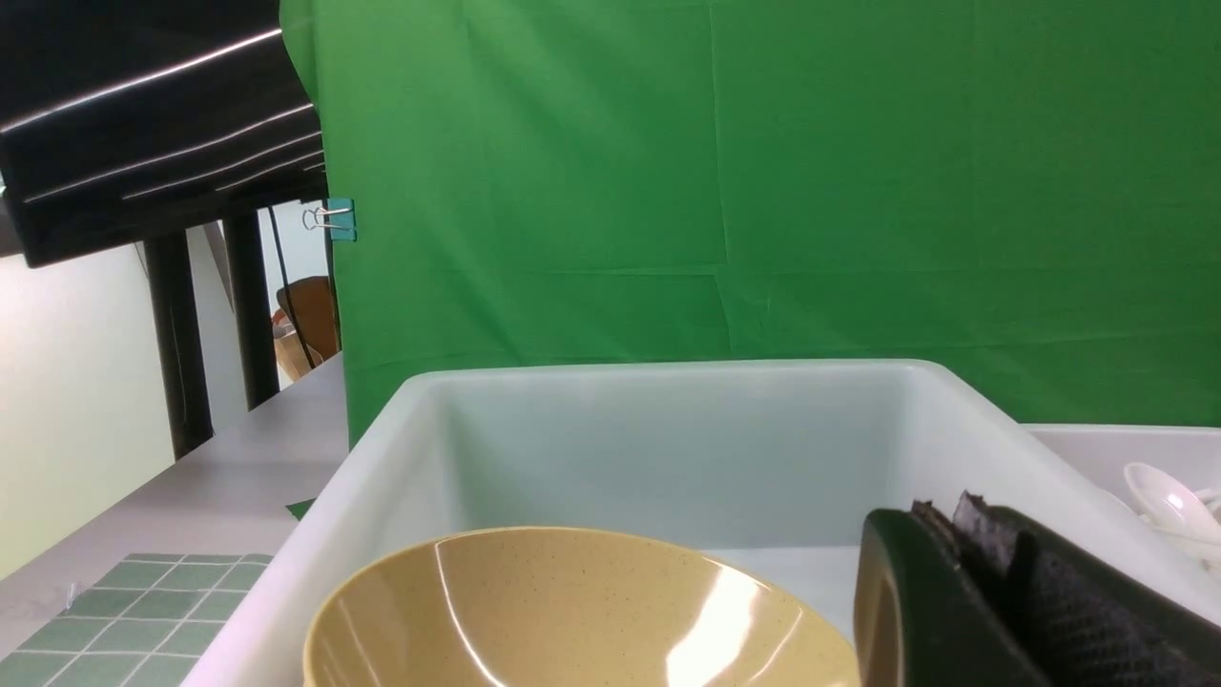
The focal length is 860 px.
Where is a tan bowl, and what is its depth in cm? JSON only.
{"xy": [519, 607], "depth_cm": 42.8}
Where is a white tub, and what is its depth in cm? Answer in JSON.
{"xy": [735, 459], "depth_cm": 66.7}
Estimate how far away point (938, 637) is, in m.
0.086
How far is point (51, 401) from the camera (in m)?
1.551
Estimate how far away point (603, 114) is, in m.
0.645
